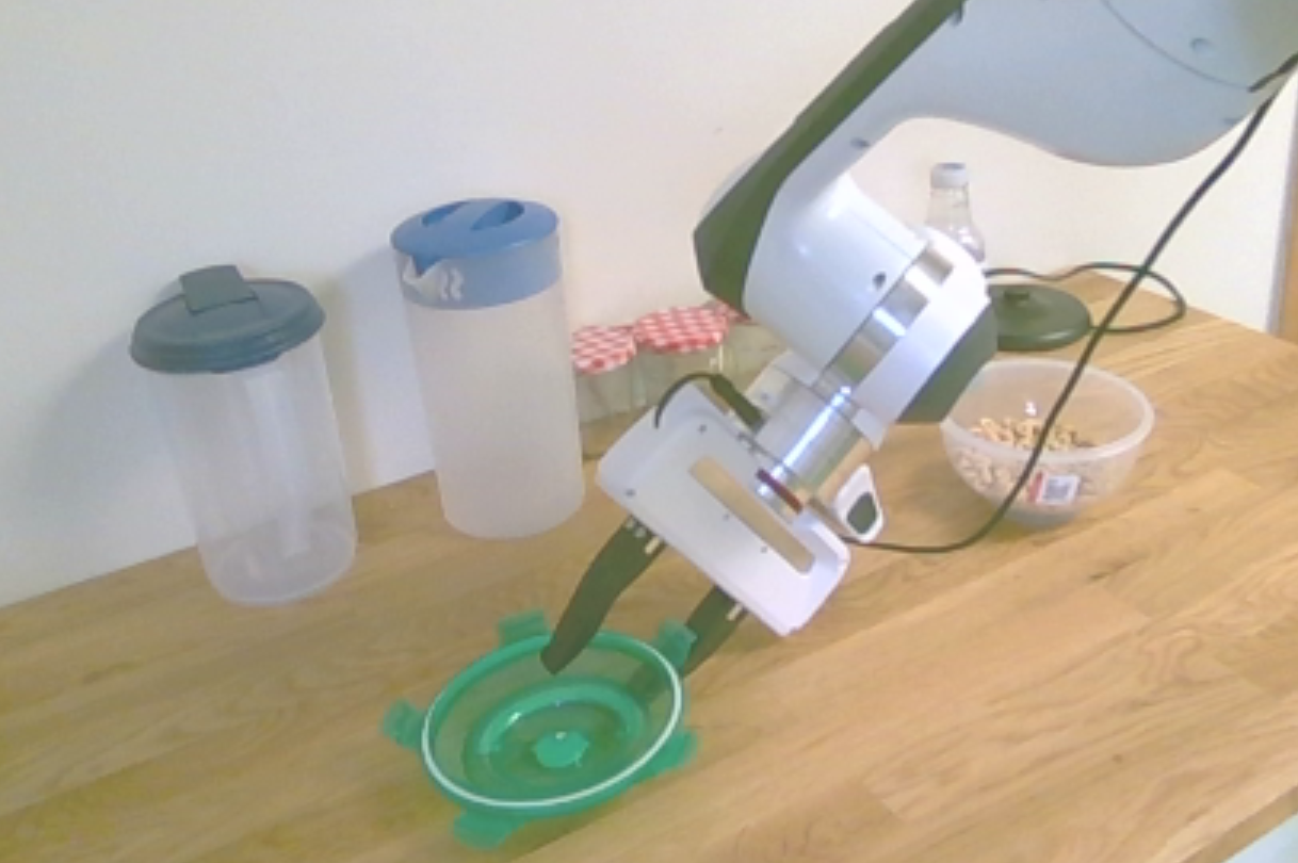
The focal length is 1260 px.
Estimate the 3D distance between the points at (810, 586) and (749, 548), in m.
0.066
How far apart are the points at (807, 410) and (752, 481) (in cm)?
5.4
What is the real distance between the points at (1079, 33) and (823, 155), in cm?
16.1
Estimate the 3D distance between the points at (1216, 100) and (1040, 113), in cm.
7.0
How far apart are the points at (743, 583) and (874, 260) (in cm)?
23.1
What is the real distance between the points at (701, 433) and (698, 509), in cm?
5.0
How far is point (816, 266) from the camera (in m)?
0.680
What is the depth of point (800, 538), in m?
0.807
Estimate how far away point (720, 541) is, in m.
0.766
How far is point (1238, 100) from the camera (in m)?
0.504
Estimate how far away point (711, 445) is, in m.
0.738
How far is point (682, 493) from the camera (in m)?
0.738
